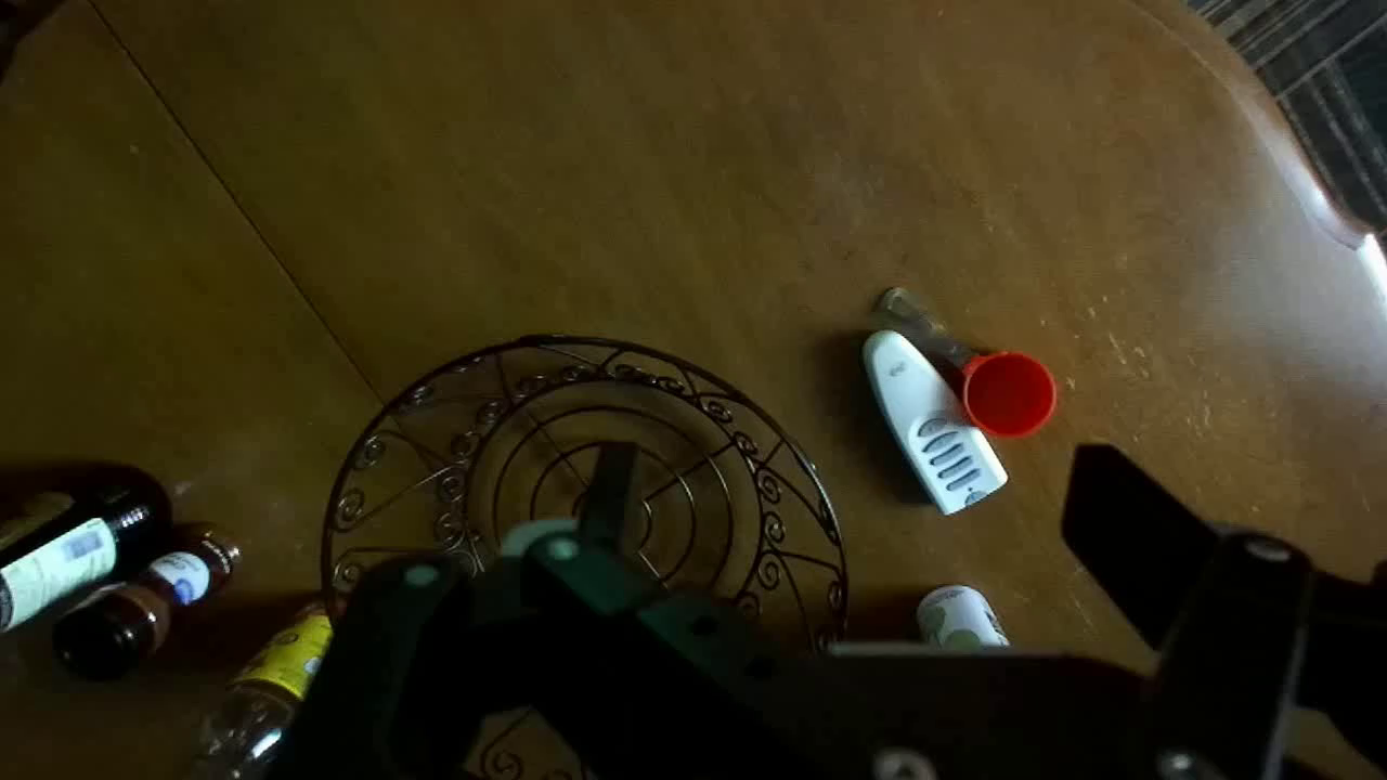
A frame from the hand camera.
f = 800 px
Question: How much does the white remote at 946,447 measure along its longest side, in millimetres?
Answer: About 132 millimetres

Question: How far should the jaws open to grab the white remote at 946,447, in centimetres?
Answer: About 4 centimetres

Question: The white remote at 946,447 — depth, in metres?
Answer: About 0.51 metres

